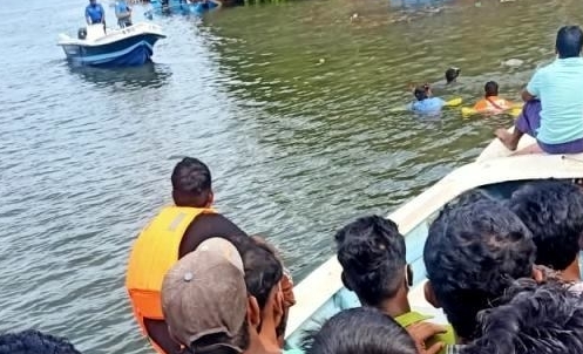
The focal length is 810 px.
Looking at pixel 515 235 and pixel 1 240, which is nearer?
pixel 515 235

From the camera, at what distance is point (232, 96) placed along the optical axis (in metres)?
16.0

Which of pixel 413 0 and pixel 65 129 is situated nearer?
pixel 65 129

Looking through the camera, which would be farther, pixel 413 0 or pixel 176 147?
pixel 413 0

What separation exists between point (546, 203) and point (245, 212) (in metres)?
6.46

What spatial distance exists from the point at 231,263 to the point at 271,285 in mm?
636

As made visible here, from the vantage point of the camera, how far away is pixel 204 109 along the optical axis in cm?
1530

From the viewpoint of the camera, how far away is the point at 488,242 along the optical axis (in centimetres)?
244

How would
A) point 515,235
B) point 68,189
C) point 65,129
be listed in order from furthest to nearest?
1. point 65,129
2. point 68,189
3. point 515,235

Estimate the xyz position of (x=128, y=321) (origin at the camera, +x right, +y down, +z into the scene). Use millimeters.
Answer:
(-1442, 1279, 7096)

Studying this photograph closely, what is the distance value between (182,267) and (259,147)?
9.77 metres

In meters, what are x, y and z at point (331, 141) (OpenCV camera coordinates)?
(0.55, -0.50, 11.45)

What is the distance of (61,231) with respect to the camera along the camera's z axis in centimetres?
958

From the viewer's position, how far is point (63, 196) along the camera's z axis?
10.9 meters

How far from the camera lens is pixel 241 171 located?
10.8 meters

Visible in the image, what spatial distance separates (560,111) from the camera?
232 inches

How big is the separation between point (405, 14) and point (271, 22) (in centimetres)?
543

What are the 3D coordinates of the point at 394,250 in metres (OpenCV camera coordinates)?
(0.35, 0.25, 2.81)

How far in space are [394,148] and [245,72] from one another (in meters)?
8.41

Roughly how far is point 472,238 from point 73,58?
851 inches

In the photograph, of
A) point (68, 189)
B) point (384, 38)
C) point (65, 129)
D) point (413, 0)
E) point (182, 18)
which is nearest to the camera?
point (68, 189)

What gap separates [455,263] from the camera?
2462mm

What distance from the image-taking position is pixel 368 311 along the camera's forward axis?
6.62 ft
